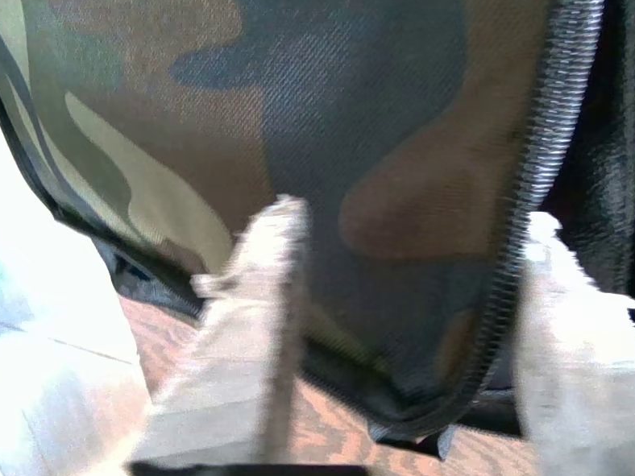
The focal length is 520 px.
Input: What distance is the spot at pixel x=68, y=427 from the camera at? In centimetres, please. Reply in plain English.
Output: The distance between the camera and the spot at pixel x=68, y=427 comes out to 99.3 centimetres.
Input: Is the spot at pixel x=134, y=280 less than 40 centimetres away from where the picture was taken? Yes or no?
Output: Yes.
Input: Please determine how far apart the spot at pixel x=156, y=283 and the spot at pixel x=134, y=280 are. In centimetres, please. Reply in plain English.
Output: Measured point to point, the spot at pixel x=156, y=283 and the spot at pixel x=134, y=280 are 1.9 centimetres apart.
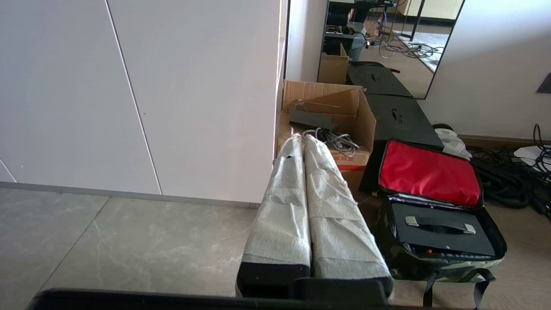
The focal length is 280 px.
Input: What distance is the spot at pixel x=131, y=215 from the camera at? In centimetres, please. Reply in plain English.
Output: The distance between the camera and the spot at pixel x=131, y=215 comes out to 96.2 centimetres.
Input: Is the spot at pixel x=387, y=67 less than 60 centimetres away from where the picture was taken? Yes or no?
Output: No.
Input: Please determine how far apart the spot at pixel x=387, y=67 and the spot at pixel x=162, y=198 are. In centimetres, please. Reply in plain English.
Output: Measured point to point, the spot at pixel x=387, y=67 and the spot at pixel x=162, y=198 are 106.2 centimetres apart.
